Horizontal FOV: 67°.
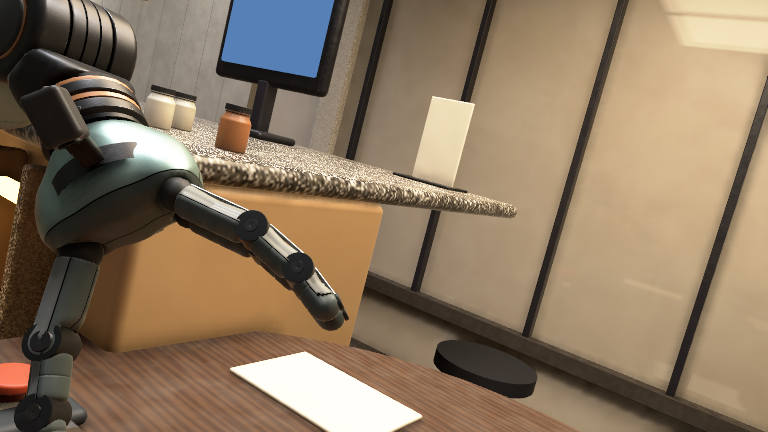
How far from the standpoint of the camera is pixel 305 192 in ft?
3.74

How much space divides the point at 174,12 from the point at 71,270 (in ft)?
15.60

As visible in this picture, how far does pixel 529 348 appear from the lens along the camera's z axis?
2863 millimetres

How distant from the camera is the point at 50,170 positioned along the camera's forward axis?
316 mm

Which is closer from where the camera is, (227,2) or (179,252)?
(179,252)

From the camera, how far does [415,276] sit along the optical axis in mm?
3266

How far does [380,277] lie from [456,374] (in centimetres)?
152.4

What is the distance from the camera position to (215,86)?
13.836 feet

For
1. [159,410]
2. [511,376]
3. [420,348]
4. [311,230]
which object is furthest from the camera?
[420,348]

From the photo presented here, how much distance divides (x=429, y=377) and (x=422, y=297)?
2.11 m

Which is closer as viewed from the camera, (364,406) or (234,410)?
(234,410)

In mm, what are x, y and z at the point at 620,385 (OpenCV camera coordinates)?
(1066, 764, 2621)

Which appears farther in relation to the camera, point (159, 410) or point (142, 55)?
point (142, 55)

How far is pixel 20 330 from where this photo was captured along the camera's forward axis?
0.94 metres

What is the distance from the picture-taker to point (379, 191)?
1332mm

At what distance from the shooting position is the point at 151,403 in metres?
0.77

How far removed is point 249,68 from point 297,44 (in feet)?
0.84

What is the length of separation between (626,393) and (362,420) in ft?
7.02

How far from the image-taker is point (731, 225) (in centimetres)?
247.1

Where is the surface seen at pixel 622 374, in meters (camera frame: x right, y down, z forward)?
(1.096, 0.728, 2.673)

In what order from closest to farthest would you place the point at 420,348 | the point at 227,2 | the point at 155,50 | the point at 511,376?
the point at 511,376 → the point at 420,348 → the point at 227,2 → the point at 155,50

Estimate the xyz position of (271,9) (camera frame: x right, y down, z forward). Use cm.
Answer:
(-42.1, -77.3, 217.7)

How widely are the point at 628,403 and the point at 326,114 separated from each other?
7.489 feet
